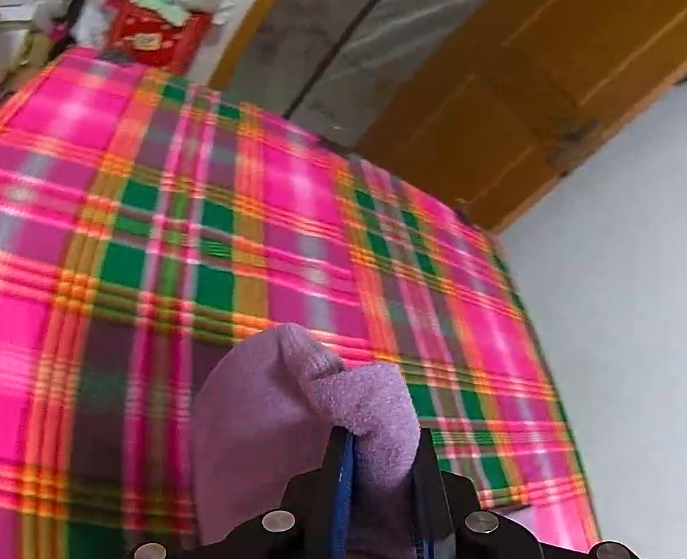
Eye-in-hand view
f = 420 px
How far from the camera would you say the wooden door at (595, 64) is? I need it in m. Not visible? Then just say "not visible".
0.968
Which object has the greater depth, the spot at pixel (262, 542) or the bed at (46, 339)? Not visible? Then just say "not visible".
bed at (46, 339)
